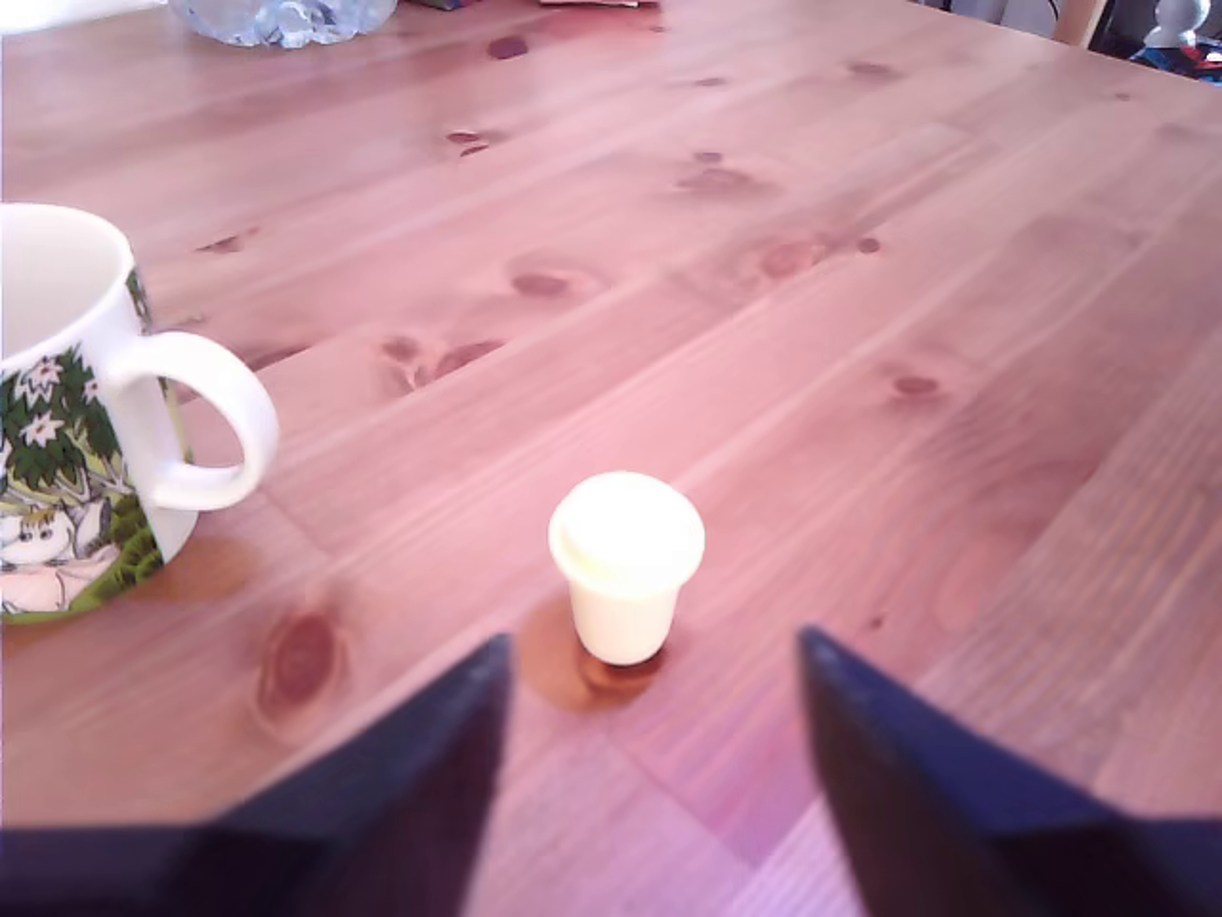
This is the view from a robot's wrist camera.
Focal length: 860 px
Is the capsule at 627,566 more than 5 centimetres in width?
no
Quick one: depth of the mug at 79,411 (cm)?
19.2 centimetres
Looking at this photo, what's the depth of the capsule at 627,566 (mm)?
193 millimetres
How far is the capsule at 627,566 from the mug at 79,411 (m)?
0.126 metres
